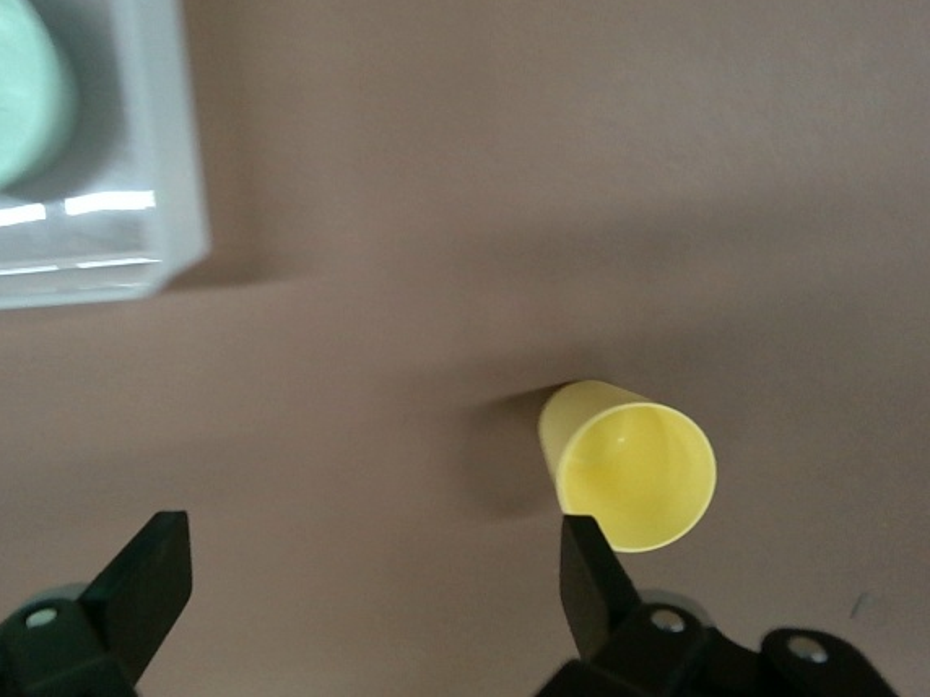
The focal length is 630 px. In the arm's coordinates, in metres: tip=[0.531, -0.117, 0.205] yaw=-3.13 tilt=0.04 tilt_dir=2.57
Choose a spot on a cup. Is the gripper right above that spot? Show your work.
Cup: pixel (630, 470)
Where the gripper would land: (385, 383)
Error right in the picture ≈ 0.134 m
Error up in the picture ≈ -0.048 m
Picture right, in the arm's axes = (cos(yaw), sin(yaw)) = (cos(-3.13), sin(-3.13)) = (-1.000, -0.012)
Picture up, in the arm's axes = (-sin(yaw), cos(yaw)) = (0.012, -1.000)
Move = error right × picture right + error up × picture up = 0.134 × (-1.000, -0.012) + (-0.048) × (0.012, -1.000) = (-0.135, 0.046) m
Goal = tip + move = (0.531, -0.117) + (-0.135, 0.046) = (0.396, -0.071) m
Distance to move = √((-0.135)² + 0.046²) = 0.143 m
Lined up (within 0.02 m)? 0.143 ≥ 0.02, so no
